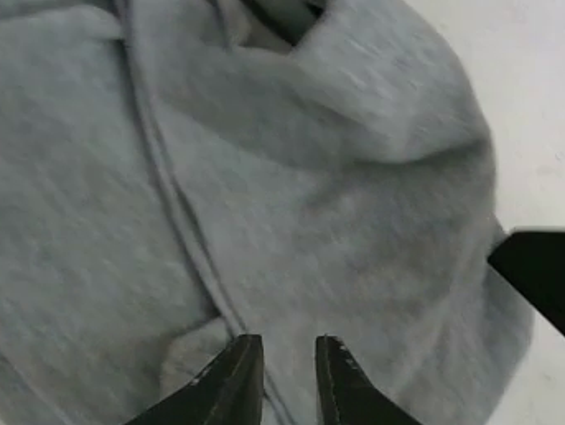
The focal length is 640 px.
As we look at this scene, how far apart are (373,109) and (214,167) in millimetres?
54

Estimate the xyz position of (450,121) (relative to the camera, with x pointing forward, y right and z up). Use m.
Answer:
(0.208, 0.054, 0.029)

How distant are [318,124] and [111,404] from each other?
0.355ft

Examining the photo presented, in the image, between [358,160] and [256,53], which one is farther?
[358,160]

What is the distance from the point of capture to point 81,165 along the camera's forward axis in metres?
0.186

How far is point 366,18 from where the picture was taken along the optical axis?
17.4 cm

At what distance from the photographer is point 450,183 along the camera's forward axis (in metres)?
0.225

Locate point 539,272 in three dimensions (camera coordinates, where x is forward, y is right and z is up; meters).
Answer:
(0.170, 0.069, -0.016)

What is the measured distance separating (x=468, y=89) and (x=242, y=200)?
0.267ft

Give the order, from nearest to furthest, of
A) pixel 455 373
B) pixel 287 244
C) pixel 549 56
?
pixel 287 244 → pixel 455 373 → pixel 549 56

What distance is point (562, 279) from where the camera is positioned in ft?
0.548

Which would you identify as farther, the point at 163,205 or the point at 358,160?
the point at 358,160

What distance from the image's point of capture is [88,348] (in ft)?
0.611

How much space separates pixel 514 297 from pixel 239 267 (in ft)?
0.409

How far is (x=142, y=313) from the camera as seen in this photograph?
0.193 meters

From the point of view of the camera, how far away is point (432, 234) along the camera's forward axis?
9.09 inches

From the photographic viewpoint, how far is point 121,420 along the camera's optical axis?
18.8 cm

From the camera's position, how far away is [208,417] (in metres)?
0.093

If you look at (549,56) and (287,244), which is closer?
(287,244)

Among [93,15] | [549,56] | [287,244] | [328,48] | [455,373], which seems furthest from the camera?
[549,56]

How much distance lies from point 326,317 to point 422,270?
41mm

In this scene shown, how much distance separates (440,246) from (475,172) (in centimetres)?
2.9

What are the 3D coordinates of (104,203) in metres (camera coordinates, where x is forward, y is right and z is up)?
(0.189, -0.051, 0.002)
